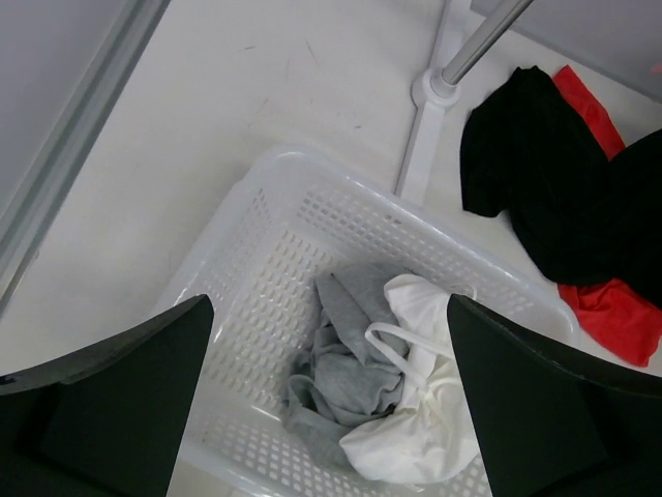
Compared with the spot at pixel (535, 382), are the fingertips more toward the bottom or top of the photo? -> Top.
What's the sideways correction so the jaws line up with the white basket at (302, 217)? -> 3.2 centimeters to the left.
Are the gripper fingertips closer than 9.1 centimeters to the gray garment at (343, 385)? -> No.
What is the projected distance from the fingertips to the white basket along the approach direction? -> Approx. 22.0 centimeters.
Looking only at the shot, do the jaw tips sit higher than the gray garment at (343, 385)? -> Yes.
